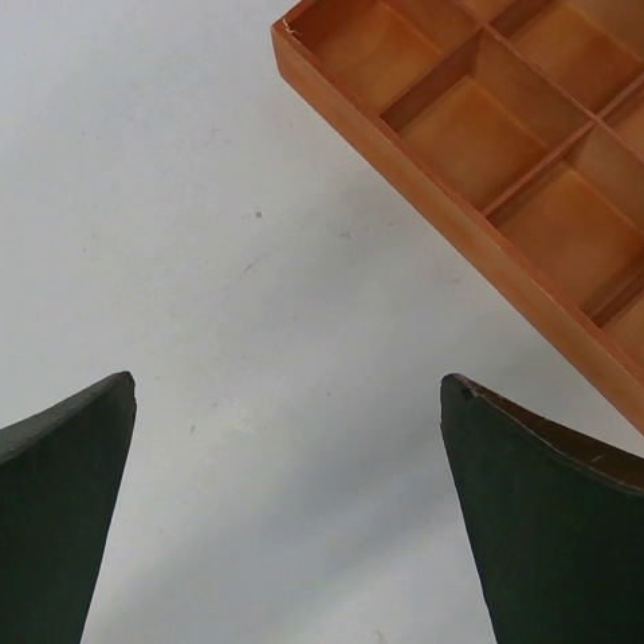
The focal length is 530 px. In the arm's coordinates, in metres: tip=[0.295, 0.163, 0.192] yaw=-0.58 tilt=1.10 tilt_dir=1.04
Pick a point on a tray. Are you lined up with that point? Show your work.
Tray: pixel (541, 126)
Going straight down, the gripper lands at: (318, 414)
Error right in the picture ≈ 0.143 m
Error up in the picture ≈ 0.172 m
Picture right, in the arm's axes = (cos(yaw), sin(yaw)) = (cos(-0.58), sin(-0.58)) = (0.836, -0.548)
Picture up, in the arm's axes = (-sin(yaw), cos(yaw)) = (0.548, 0.836)
Move = error right · picture right + error up · picture up = 0.143 · (0.836, -0.548) + 0.172 · (0.548, 0.836) = (0.214, 0.065) m
Target = tip + move = (0.295, 0.163) + (0.214, 0.065) = (0.509, 0.228) m
Distance to move = √(0.214² + 0.065²) = 0.224 m
Lined up (within 0.02 m)? 0.224 ≥ 0.02, so no
